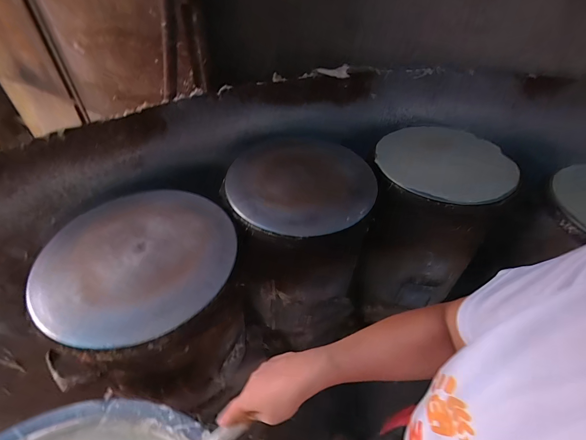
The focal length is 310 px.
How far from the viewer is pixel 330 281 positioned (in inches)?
34.70

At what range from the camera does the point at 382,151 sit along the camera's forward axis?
897mm

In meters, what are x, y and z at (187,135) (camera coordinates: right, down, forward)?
(-0.302, -0.243, 0.881)

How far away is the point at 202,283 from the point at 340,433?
36.44 inches

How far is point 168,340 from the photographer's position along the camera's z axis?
0.515 metres

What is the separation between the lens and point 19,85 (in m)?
1.559

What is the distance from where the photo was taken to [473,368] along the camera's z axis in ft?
0.848

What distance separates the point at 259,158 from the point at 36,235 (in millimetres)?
607

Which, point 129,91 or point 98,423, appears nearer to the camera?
point 98,423

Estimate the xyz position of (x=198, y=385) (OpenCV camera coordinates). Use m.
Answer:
(-0.224, 0.390, 0.727)

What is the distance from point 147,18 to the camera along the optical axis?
90.6 cm

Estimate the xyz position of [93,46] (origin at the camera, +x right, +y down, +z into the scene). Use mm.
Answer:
(-725, -627, 1117)

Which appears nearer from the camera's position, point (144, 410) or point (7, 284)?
point (144, 410)

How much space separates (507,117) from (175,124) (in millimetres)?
1111

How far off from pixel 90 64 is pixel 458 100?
4.430 ft

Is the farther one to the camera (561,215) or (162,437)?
(561,215)

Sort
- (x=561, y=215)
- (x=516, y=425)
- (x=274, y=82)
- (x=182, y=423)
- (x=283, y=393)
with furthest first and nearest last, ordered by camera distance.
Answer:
(x=274, y=82) → (x=561, y=215) → (x=182, y=423) → (x=283, y=393) → (x=516, y=425)

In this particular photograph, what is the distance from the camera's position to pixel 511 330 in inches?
9.40

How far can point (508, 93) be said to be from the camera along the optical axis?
1.028 metres

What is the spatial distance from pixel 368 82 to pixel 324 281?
0.645 meters

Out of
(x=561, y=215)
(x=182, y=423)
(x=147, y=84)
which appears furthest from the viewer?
(x=147, y=84)

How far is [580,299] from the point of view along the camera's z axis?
203mm

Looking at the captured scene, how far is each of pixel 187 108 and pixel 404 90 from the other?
68.2 centimetres
